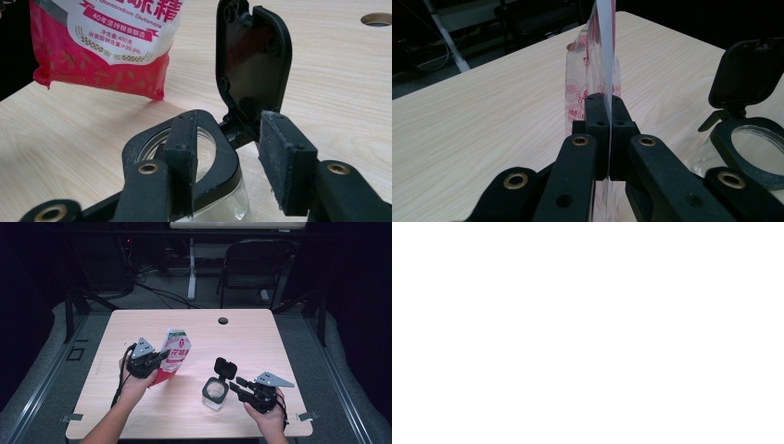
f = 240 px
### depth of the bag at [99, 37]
~0.255 m

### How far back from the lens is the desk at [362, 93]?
~0.266 m

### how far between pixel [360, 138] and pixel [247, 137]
~0.141 m

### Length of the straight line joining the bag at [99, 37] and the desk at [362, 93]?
~0.297 m

